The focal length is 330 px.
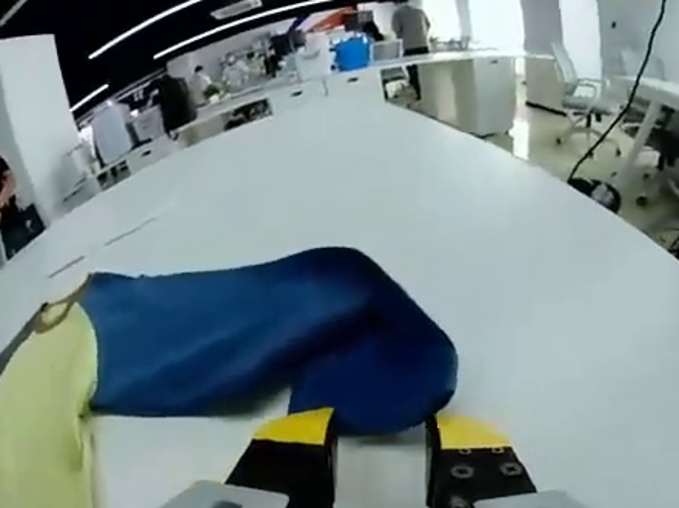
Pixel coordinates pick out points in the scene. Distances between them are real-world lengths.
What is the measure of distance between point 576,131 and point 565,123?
454mm

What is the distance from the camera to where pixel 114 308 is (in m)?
0.23

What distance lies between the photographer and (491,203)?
216mm

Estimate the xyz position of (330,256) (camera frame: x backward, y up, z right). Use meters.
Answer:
(-0.176, -0.001, -0.005)

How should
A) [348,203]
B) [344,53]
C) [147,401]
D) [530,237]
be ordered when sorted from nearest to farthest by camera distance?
[147,401], [530,237], [348,203], [344,53]

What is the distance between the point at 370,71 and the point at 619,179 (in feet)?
5.80

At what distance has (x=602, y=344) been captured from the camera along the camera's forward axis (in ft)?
0.37

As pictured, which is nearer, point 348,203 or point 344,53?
point 348,203

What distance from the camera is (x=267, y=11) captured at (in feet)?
14.70

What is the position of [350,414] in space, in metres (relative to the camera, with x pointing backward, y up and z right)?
(-0.113, -0.061, 0.003)

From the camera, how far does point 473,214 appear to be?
0.693 feet

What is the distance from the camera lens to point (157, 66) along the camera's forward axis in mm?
4478

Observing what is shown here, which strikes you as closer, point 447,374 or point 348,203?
point 447,374

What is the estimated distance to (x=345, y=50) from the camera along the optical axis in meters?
2.08

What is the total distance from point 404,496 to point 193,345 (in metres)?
0.14

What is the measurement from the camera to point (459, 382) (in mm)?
124

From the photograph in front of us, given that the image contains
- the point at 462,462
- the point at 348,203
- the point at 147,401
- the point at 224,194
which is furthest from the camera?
the point at 224,194

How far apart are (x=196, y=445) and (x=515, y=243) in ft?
0.69

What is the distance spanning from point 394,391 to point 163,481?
0.12m

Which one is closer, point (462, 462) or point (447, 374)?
point (462, 462)

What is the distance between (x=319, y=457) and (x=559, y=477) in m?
0.09

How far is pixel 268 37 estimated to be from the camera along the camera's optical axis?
470.7 centimetres

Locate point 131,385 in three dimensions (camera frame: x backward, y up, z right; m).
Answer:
(-0.155, -0.076, -0.126)
